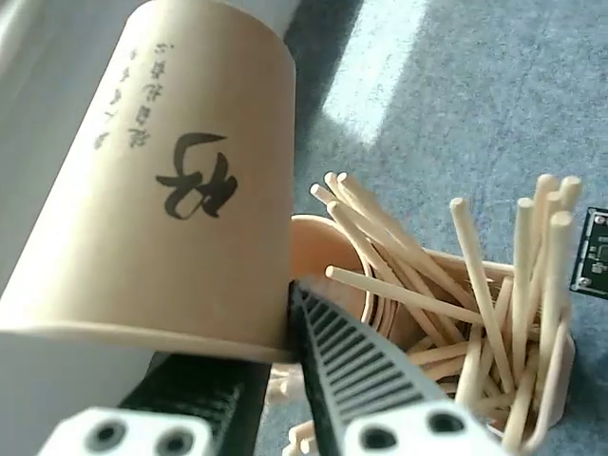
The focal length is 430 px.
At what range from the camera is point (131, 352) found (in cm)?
47.2

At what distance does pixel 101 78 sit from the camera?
0.383m

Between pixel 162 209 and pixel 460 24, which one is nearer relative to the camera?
pixel 162 209

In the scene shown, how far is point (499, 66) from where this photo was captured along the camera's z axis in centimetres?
38.1

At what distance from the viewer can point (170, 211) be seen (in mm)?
92

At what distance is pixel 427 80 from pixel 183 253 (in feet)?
1.266

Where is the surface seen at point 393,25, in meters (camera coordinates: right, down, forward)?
(0.096, -0.218, 0.463)

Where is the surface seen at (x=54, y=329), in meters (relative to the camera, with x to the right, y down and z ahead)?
(-0.046, 0.019, 0.080)

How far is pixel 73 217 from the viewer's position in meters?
0.090

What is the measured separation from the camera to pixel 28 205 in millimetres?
356

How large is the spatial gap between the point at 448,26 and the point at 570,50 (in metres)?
0.118

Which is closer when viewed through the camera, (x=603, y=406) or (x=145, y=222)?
(x=145, y=222)

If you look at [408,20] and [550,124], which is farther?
[408,20]

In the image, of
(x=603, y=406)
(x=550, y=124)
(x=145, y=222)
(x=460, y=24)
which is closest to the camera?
(x=145, y=222)

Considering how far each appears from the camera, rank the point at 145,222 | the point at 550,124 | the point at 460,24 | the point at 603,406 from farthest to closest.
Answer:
the point at 460,24
the point at 550,124
the point at 603,406
the point at 145,222

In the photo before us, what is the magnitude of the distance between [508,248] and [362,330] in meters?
0.264

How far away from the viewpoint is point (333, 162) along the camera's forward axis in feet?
1.456

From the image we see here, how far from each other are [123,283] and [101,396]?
1.450ft

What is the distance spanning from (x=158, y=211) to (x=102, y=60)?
1.165 ft

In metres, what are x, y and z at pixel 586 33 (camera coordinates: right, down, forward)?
(0.231, -0.159, 0.350)

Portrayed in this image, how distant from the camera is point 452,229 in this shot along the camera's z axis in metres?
0.356

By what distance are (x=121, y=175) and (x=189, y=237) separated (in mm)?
20

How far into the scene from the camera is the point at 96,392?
0.445m
